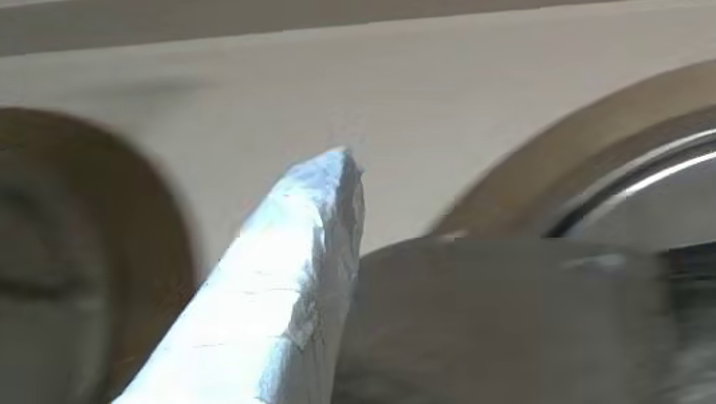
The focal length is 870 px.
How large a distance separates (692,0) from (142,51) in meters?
0.259

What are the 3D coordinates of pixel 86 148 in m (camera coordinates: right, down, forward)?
(-0.108, -0.022, 0.388)

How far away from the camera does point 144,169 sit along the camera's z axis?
371 mm

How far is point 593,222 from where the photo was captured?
27.6cm

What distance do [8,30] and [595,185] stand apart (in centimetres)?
32.2

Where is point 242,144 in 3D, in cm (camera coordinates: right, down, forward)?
(-4.5, -2.4, 37.5)

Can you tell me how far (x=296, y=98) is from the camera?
1.253 feet

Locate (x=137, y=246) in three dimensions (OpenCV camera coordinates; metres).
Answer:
(-0.078, 0.016, 0.344)

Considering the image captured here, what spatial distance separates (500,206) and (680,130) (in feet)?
0.220

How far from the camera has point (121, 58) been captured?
44.7 centimetres

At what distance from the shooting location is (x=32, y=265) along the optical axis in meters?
0.350

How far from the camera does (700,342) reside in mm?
239

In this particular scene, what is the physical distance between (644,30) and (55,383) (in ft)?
0.814

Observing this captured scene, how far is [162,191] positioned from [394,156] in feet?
0.302

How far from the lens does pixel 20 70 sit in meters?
0.469

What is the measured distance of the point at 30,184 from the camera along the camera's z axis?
15.00 inches

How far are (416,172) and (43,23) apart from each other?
231 mm

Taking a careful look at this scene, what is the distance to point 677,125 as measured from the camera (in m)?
0.285
